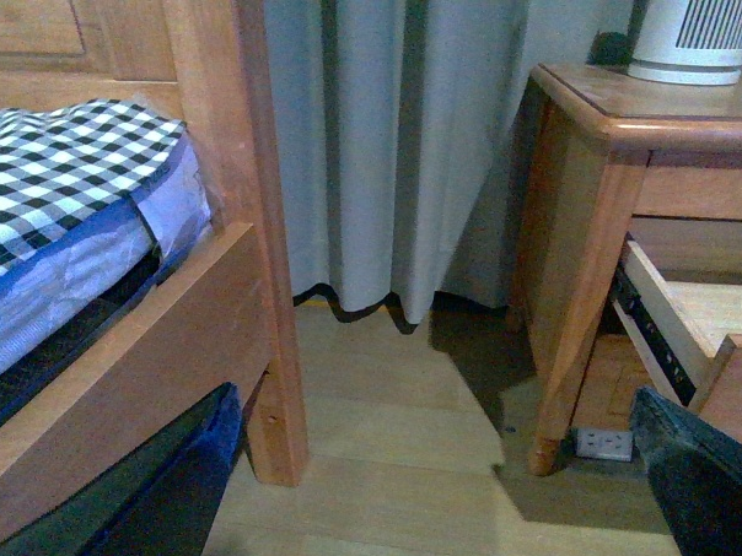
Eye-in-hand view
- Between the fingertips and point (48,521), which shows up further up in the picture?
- The fingertips are further up in the picture.
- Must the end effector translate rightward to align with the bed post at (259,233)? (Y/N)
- N
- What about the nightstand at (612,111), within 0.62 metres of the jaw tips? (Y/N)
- Y
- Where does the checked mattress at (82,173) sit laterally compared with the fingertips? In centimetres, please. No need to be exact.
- The TCP must translate sideways to align with the checked mattress at (82,173), by 21 centimetres left.
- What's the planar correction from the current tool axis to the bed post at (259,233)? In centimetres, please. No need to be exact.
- The sideways and vertical offset from the gripper's axis to the bed post at (259,233) is 13 centimetres left and 11 centimetres down.
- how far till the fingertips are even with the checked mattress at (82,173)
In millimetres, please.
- Looking down the gripper's axis, the fingertips are behind the checked mattress at (82,173) by 237 millimetres.
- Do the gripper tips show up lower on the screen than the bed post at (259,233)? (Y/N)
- Y.
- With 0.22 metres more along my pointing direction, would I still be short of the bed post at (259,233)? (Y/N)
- Y
